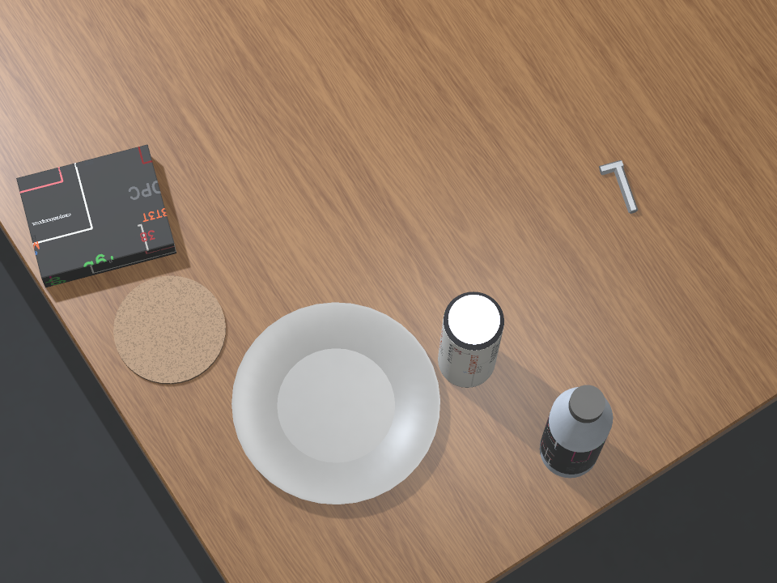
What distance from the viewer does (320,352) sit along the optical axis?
83.28 inches

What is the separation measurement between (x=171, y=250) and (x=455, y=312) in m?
0.30

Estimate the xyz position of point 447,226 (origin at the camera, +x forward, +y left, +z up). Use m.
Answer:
(2.158, -0.055, 0.061)

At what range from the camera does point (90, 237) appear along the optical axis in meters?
2.12

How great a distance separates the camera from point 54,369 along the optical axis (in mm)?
3088

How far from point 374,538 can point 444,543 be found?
0.208 feet

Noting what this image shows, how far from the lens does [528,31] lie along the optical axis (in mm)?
2219

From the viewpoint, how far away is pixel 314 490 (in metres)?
2.07

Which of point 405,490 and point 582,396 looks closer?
point 582,396

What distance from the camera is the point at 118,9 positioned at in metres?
2.22

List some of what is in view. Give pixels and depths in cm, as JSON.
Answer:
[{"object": "bottle", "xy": [575, 431], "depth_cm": 196.0}, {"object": "hex key", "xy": [622, 183], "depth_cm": 216.5}]

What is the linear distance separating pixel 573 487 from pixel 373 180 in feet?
1.14

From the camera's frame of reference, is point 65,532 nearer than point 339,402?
No

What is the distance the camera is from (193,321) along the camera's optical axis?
2122 mm

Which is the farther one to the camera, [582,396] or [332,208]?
[332,208]

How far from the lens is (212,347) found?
211.5 cm

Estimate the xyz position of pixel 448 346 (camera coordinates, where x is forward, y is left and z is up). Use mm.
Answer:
(2014, -53, -49)

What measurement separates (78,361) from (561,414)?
1260 mm
